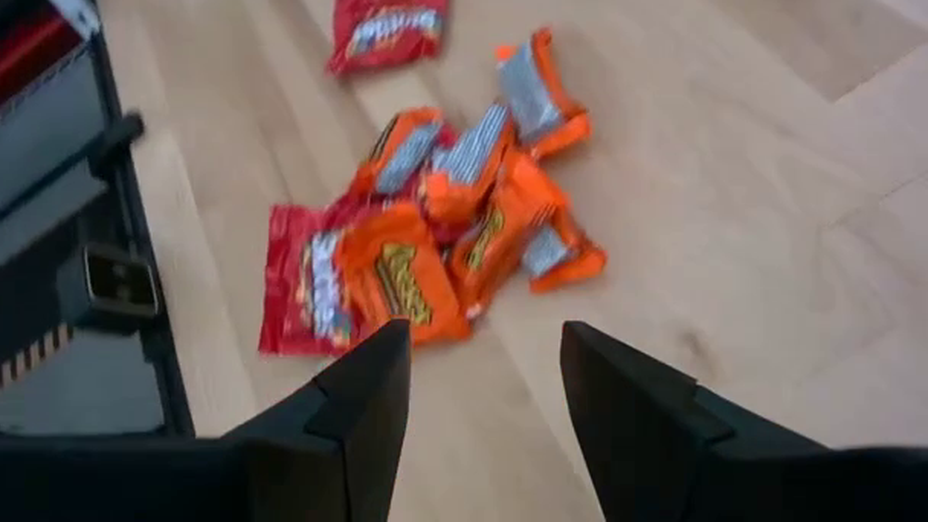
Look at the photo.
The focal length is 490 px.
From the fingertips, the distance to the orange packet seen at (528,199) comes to 13.4 cm.
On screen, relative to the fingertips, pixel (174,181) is higher.
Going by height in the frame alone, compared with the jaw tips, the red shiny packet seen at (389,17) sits higher.
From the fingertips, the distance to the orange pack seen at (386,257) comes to 15.5 cm.
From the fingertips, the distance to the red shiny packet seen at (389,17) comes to 27.5 cm.
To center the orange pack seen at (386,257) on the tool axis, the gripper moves 4.1 cm to the left and 3.8 cm down.
